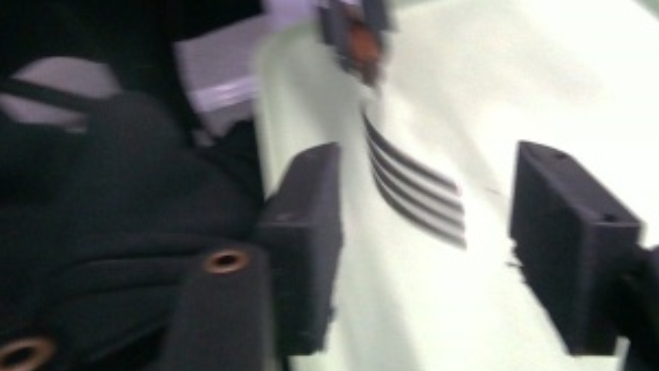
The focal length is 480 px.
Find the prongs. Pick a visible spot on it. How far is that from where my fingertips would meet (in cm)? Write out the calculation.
Where the fingertips would meet: pixel (423, 182), depth ~ 11.2 cm
Prongs: pixel (415, 186), depth ~ 25.2 cm
Forward = object depth - fingertip depth = 25.2 - 11.2 = 14.0 cm
Right of the fingertips ~ 0.7 cm
Down from the fingertips ~ 1.0 cm
Total distance = sqrt(forward**2 + right**2 + down**2) = sqrt(14.0**2 + 0.7**2 + 1.0**2) = 14.1 cm
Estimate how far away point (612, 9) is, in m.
0.318
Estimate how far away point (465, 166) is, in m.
0.255
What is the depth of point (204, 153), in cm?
30.2
